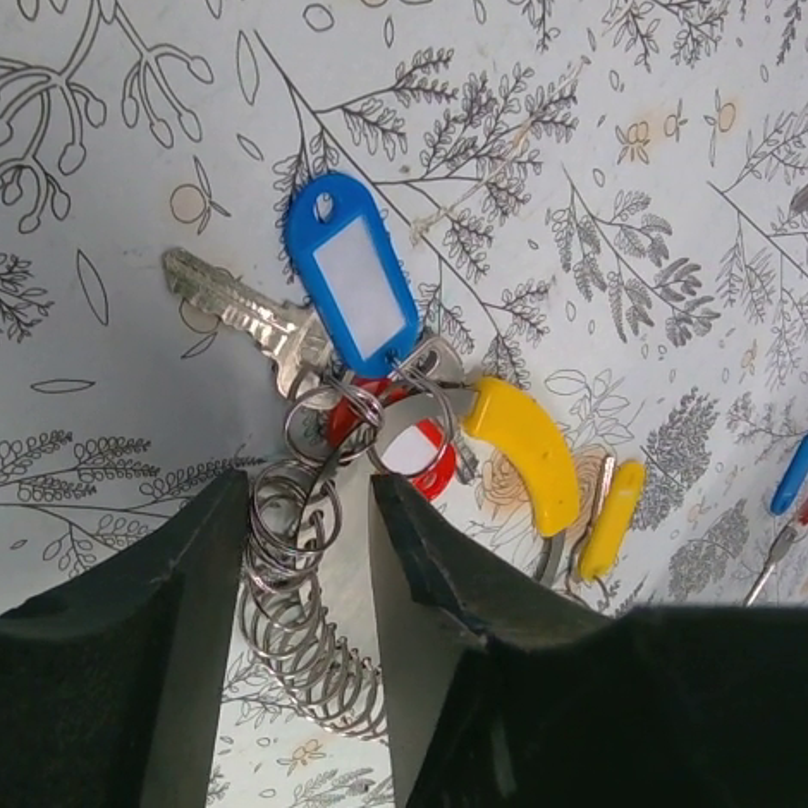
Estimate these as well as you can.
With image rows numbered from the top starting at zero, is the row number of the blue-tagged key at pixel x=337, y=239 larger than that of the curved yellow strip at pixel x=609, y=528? No
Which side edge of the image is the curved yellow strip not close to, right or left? Left
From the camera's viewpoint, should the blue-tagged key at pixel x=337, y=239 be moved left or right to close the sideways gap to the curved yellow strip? Right
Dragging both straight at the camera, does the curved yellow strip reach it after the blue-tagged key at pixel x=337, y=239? Yes
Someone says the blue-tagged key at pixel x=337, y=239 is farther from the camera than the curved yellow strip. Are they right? No
